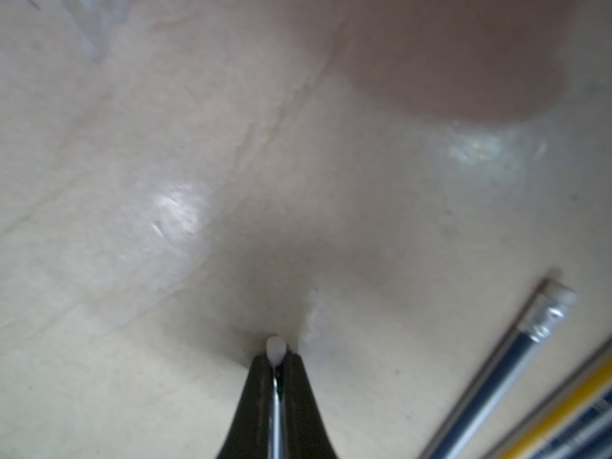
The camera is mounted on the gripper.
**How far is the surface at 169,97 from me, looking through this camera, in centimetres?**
About 6.2 cm

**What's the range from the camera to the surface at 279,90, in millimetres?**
About 65 mm

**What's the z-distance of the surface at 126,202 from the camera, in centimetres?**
About 6.9 cm

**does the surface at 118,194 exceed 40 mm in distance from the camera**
Yes

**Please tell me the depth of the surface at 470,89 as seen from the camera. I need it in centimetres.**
About 7.1 cm

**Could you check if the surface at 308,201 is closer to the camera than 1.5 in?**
No

